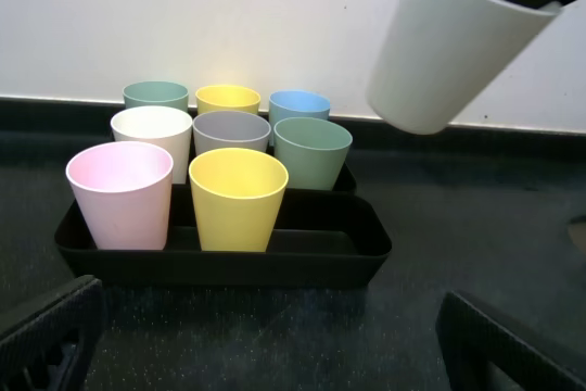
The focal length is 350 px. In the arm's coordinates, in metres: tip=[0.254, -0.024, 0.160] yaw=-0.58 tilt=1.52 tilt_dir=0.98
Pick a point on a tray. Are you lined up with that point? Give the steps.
Tray: pixel (223, 261)
Spot straight below the gripper: below the image
Offset right in the image ≈ -0.023 m
Offset up in the image ≈ 0.137 m
Image right, in the arm's axes = (cos(yaw), sin(yaw)) = (cos(-0.58), sin(-0.58)) = (0.836, -0.548)
Image up, in the arm's axes = (-sin(yaw), cos(yaw)) = (0.548, 0.836)
Move = offset right × image right + offset up × image up = -0.023 × (0.836, -0.548) + 0.137 × (0.548, 0.836) = (0.056, 0.127) m
Target = tip + move = (0.254, -0.024) + (0.056, 0.127) = (0.310, 0.103) m
Length of the move = √(0.056² + 0.127²) = 0.139 m
Lined up (within 0.02 m)? 0.139 ≥ 0.02, so no
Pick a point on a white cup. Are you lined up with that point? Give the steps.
White cup: pixel (444, 60)
Spot straight below the gripper: below the image
Offset right in the image ≈ 0.086 m
Offset up in the image ≈ 0.132 m
Image right, in the arm's axes = (cos(yaw), sin(yaw)) = (cos(-0.58), sin(-0.58)) = (0.836, -0.548)
Image up, in the arm's axes = (-sin(yaw), cos(yaw)) = (0.548, 0.836)
Move = offset right × image right + offset up × image up = 0.086 × (0.836, -0.548) + 0.132 × (0.548, 0.836) = (0.144, 0.063) m
Target = tip + move = (0.254, -0.024) + (0.144, 0.063) = (0.398, 0.039) m
Length of the move = √(0.144² + 0.063²) = 0.157 m
Lined up (within 0.02 m)? 0.157 ≥ 0.02, so no
